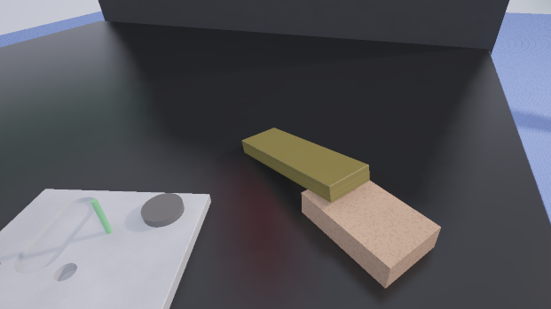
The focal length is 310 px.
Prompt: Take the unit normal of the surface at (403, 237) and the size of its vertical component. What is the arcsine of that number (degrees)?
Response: 90°

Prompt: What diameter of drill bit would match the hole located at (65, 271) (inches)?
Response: 0.5 inches

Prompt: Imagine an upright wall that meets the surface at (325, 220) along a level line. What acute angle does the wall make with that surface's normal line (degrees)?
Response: 90°

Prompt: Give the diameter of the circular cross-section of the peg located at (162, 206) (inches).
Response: 1.2 inches

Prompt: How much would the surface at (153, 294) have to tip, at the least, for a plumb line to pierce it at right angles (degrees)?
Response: 0°

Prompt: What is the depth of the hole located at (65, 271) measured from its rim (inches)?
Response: 0.3 inches

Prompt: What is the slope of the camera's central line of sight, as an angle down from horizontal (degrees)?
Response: 35°

